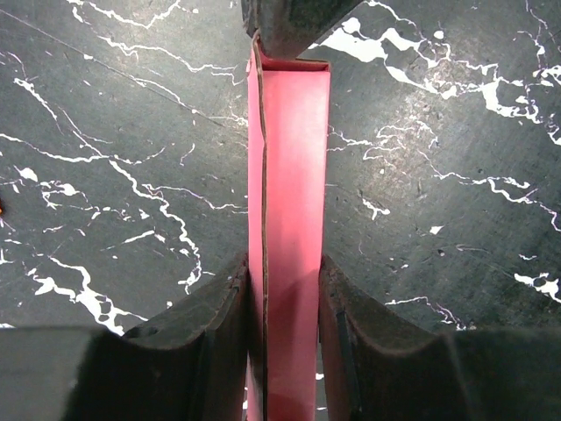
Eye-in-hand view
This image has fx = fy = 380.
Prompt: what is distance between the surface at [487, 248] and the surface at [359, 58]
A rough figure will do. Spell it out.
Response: five inches

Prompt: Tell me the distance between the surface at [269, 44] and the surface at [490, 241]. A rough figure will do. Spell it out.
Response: seven inches

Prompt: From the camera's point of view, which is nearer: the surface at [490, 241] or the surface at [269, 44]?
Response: the surface at [269, 44]

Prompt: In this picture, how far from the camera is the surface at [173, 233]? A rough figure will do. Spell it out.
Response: eight inches

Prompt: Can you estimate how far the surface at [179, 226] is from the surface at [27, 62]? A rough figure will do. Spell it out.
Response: four inches

